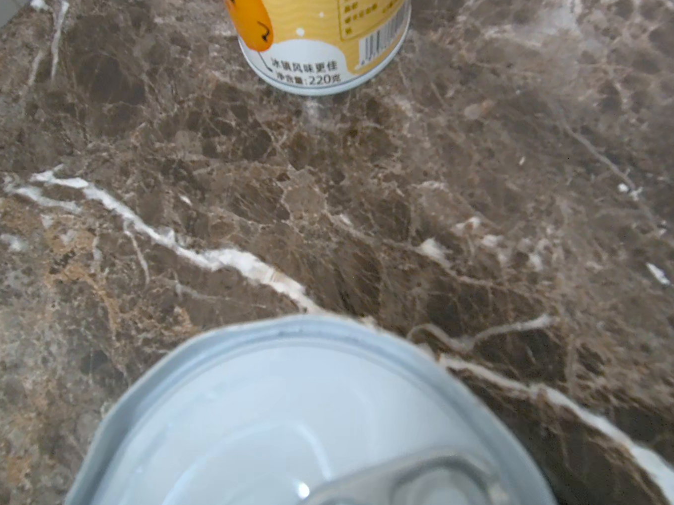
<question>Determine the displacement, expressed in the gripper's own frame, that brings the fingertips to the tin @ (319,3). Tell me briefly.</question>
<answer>It's 0.2 cm left, 10.3 cm up and 6.0 cm forward.</answer>
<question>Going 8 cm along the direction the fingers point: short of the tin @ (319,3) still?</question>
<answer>nope</answer>
